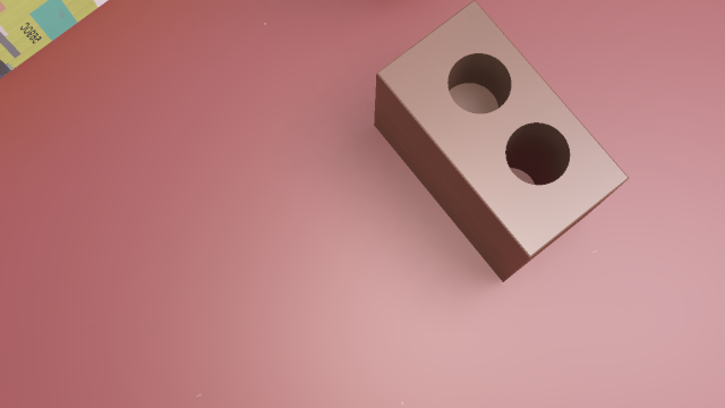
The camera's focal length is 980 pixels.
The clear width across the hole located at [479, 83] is 0.9 inches.
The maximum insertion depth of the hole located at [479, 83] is 1.3 inches.
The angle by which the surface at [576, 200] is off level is 0 degrees.
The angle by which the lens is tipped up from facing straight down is 12 degrees.
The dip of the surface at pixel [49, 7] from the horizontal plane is 90 degrees.
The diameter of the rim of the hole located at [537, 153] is 0.9 inches.
